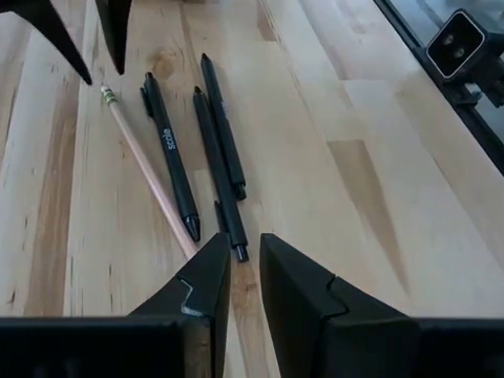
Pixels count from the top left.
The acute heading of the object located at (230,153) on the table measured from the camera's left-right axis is 76°.
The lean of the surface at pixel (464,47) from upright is 9°.
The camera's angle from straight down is 36°.
